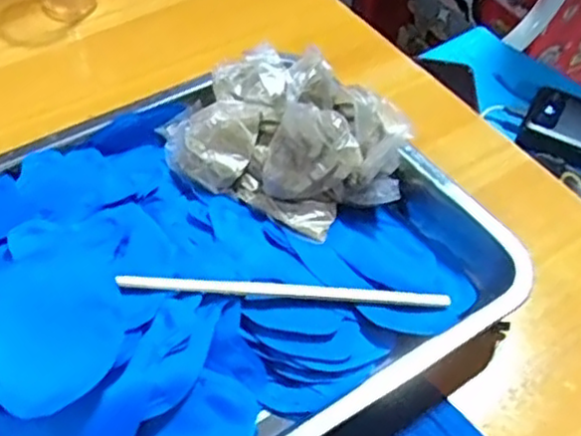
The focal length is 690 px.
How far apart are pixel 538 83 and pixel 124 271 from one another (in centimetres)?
60.6

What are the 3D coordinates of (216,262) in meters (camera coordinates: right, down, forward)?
(-0.044, 0.026, 0.408)

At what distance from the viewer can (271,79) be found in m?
0.494

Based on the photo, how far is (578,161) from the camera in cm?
74.0

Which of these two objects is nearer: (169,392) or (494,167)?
(169,392)

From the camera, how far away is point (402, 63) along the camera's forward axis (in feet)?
2.143

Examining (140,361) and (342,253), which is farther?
(342,253)

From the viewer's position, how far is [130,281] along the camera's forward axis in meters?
0.371

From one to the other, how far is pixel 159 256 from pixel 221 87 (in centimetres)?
16.7

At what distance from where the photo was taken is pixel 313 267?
432 millimetres

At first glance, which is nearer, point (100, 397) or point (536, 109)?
point (100, 397)

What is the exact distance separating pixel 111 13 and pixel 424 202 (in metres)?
0.389

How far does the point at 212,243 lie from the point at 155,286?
5.5cm

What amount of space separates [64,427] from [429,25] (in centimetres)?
136.1

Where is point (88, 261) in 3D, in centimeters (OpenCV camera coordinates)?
(-10.9, 2.3, 37.0)

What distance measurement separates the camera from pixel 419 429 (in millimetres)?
393

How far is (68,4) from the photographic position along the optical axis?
2.205ft

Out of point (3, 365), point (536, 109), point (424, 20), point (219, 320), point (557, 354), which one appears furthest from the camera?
point (424, 20)

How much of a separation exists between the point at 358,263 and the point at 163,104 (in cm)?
19.0

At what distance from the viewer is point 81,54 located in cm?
68.6

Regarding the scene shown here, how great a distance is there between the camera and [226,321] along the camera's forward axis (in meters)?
0.391

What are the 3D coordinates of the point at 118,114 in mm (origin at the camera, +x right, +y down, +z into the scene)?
(-124, -74, 495)

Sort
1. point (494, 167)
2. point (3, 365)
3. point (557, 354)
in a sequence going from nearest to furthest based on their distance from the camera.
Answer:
1. point (3, 365)
2. point (557, 354)
3. point (494, 167)
